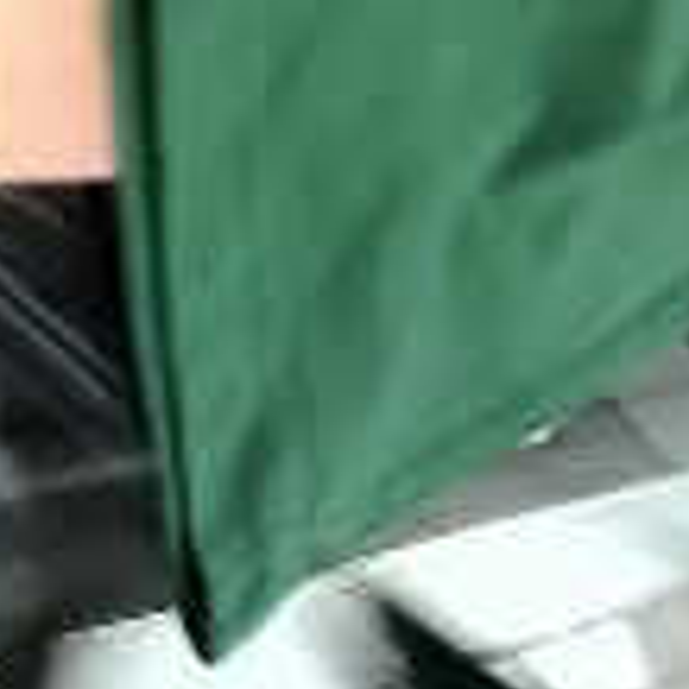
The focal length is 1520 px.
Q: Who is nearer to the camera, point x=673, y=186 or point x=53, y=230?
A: point x=53, y=230
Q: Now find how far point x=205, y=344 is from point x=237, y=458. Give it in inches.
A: 1.0
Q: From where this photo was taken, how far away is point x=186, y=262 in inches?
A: 9.4
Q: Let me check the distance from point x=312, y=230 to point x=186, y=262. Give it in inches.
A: 1.1
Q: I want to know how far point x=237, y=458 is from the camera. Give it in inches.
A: 10.4
